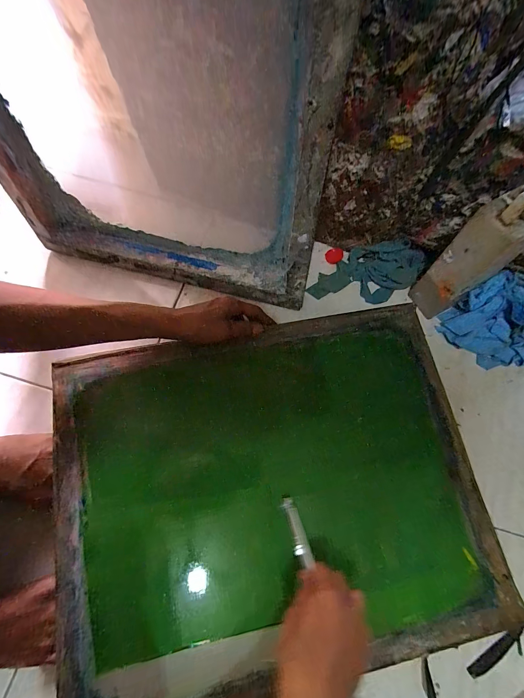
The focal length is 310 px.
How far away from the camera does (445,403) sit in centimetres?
44.2

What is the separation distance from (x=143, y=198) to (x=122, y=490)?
0.54 m

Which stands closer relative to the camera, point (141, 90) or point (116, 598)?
point (116, 598)

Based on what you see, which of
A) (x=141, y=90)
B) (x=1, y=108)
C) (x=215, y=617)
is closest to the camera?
(x=215, y=617)

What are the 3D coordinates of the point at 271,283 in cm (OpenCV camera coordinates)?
(1.5, -10.2, 51.7)

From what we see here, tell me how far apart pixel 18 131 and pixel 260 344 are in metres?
0.41

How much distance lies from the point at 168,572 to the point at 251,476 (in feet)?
0.50

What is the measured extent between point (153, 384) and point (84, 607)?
0.28 meters

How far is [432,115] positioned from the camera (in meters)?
0.35

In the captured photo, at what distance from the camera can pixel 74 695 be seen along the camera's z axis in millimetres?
301

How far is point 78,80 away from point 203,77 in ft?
1.08

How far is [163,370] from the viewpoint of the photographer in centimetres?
46.3

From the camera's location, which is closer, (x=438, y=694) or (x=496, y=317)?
(x=438, y=694)

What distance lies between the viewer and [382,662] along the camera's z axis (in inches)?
12.74

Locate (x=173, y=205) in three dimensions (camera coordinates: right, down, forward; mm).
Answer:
(-169, -270, 630)

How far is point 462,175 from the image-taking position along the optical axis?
1.401 feet

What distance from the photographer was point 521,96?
389mm

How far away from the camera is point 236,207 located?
0.59 metres

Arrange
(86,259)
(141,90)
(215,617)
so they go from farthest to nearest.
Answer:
(86,259)
(141,90)
(215,617)

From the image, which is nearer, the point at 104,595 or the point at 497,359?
the point at 104,595

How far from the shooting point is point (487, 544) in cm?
37.5

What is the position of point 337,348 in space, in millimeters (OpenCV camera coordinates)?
(117, 3, 476)

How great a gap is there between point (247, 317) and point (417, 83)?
12.40 inches
